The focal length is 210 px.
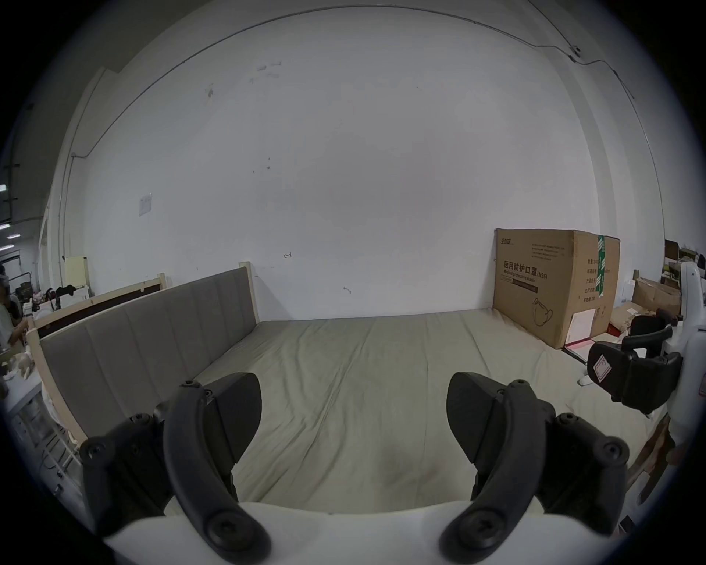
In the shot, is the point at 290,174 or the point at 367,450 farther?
the point at 290,174

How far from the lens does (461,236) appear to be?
106.5 centimetres

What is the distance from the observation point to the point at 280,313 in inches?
47.77

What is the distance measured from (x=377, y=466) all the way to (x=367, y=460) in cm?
2.7

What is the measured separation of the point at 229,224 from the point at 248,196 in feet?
0.709

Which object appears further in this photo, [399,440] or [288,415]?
[288,415]

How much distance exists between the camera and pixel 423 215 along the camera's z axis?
1057 mm

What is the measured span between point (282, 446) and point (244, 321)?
808 millimetres

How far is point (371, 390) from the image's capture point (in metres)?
0.568

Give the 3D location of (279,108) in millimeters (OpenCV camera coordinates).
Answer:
(-469, -1108, 964)

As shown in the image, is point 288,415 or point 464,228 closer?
point 288,415

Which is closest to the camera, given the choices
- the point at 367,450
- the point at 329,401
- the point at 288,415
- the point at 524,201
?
the point at 367,450

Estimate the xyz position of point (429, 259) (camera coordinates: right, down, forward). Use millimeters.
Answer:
(421, -134, 1102)

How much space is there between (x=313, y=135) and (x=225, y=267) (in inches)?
38.22

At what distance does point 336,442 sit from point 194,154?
6.050 ft

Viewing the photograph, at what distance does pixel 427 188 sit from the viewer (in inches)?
40.33

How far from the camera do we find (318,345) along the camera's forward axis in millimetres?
871

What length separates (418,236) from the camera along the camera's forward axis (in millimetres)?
1082

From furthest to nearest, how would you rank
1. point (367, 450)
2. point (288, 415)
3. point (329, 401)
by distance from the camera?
point (329, 401) → point (288, 415) → point (367, 450)

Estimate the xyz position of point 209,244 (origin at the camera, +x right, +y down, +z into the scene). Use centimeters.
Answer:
(-95.6, -26.1, 116.0)

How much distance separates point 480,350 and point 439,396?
1.063 feet

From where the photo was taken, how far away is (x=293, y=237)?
1121 mm

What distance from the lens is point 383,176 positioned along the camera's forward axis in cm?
102.8
